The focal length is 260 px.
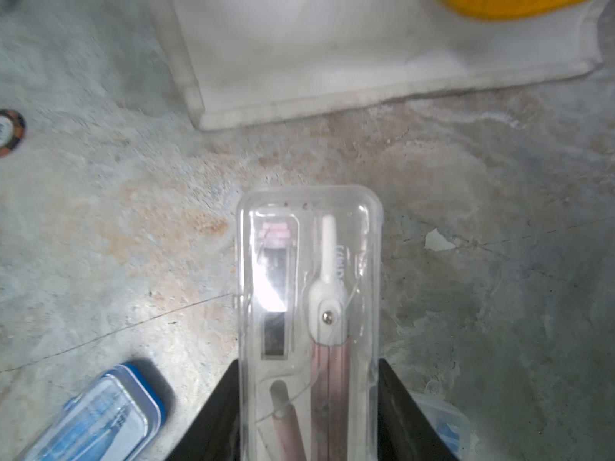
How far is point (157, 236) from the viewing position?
0.625 feet

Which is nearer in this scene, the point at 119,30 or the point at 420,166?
the point at 420,166

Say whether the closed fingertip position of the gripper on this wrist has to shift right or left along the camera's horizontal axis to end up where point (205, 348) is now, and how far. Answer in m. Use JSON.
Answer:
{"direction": "left", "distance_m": 0.069}

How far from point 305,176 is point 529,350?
0.621ft

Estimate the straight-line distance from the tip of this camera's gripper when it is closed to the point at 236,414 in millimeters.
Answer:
27

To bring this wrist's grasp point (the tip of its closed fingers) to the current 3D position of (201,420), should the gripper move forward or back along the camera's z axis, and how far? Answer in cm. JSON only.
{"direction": "back", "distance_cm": 2.6}

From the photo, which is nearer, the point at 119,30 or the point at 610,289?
the point at 610,289

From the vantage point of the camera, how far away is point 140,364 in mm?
174

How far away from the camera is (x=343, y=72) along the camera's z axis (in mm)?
189

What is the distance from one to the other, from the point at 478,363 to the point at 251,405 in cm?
16.5

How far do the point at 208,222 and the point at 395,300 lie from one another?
5.70 inches

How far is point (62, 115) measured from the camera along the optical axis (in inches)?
8.21

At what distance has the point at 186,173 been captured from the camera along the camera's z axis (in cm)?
20.0

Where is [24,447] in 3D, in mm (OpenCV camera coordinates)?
(-181, 129, 163)

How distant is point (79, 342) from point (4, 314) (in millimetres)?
59

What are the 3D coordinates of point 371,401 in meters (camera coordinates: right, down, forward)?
(0.021, 0.052, 0.085)

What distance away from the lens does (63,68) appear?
0.217 m

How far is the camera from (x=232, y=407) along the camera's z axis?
3.08 inches

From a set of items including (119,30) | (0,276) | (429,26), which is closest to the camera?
(429,26)

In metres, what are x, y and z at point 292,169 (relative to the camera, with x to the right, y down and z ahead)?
(-0.011, -0.044, 0.200)

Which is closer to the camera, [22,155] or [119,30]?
[22,155]

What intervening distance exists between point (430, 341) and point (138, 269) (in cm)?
21.0

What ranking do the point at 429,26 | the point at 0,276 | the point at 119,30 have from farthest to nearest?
1. the point at 119,30
2. the point at 0,276
3. the point at 429,26

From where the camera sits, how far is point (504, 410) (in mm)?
170

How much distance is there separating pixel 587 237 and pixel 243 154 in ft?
0.849

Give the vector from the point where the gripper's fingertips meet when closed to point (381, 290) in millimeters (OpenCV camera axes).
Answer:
(53, -11, 88)

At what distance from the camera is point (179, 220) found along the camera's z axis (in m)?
0.193
